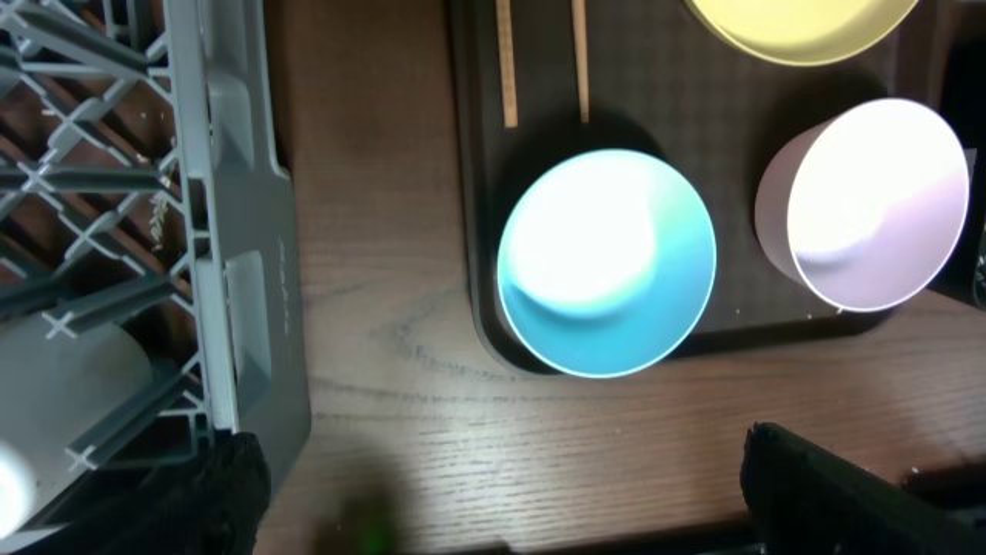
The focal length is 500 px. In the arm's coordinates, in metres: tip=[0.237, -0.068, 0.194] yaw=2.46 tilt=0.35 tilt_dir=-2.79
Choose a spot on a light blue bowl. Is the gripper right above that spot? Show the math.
Light blue bowl: pixel (601, 344)
Going straight down, the gripper lands at: (429, 283)
Offset right in the picture ≈ 0.097 m
Offset up in the picture ≈ -0.034 m
Picture right, in the arm's axes = (cos(yaw), sin(yaw)) = (cos(2.46), sin(2.46)) = (-0.777, 0.630)
Picture up, in the arm's axes = (-sin(yaw), cos(yaw)) = (-0.630, -0.777)
Move = offset right × picture right + offset up × picture up = 0.097 × (-0.777, 0.630) + (-0.034) × (-0.630, -0.777) = (-0.054, 0.088) m
New position = tip + move = (0.237, -0.068) + (-0.054, 0.088) = (0.183, 0.020) m
Distance to move = √((-0.054)² + 0.088²) = 0.103 m
Lined up (within 0.02 m)? 0.103 ≥ 0.02, so no
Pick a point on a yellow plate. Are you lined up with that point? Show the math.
Yellow plate: pixel (792, 31)
Going straight down, the gripper lands at: (429, 283)
Offset right in the picture ≈ 0.220 m
Offset up in the picture ≈ 0.151 m
Picture right, in the arm's axes = (cos(yaw), sin(yaw)) = (cos(2.46), sin(2.46)) = (-0.777, 0.630)
Picture up, in the arm's axes = (-sin(yaw), cos(yaw)) = (-0.630, -0.777)
Move = offset right × picture right + offset up × picture up = 0.220 × (-0.777, 0.630) + 0.151 × (-0.630, -0.777) = (-0.266, 0.021) m
New position = tip + move = (0.237, -0.068) + (-0.266, 0.021) = (-0.029, -0.047) m
Distance to move = √((-0.266)² + 0.021²) = 0.267 m
Lined up (within 0.02 m)? 0.267 ≥ 0.02, so no
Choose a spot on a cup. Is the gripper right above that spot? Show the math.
Cup: pixel (607, 241)
Going straight down, the gripper lands at: (429, 283)
Offset right in the picture ≈ 0.106 m
Offset up in the picture ≈ 0.025 m
Picture right, in the arm's axes = (cos(yaw), sin(yaw)) = (cos(2.46), sin(2.46)) = (-0.777, 0.630)
Picture up, in the arm's axes = (-sin(yaw), cos(yaw)) = (-0.630, -0.777)
Move = offset right × picture right + offset up × picture up = 0.106 × (-0.777, 0.630) + 0.025 × (-0.630, -0.777) = (-0.098, 0.047) m
New position = tip + move = (0.237, -0.068) + (-0.098, 0.047) = (0.139, -0.021) m
Distance to move = √((-0.098)² + 0.047²) = 0.109 m
Lined up (within 0.02 m)? 0.109 ≥ 0.02, so no
